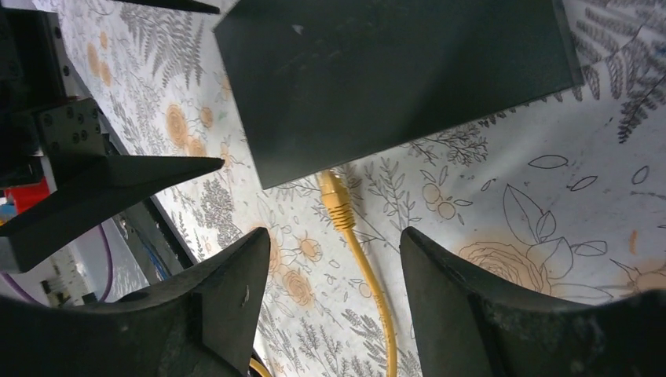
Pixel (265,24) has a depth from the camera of 168 millimetres.
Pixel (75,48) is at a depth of 454 millimetres.
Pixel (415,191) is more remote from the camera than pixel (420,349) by 50 millimetres.
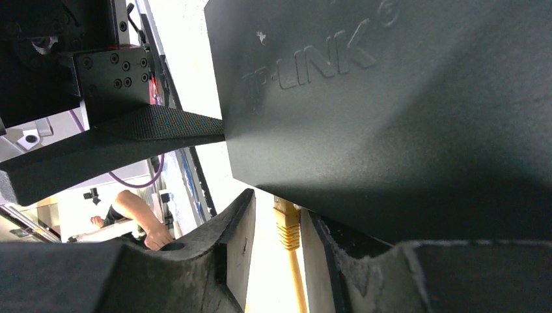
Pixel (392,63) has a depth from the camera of 58 millimetres.
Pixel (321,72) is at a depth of 78 millimetres.
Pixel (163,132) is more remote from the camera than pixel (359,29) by 98 millimetres.
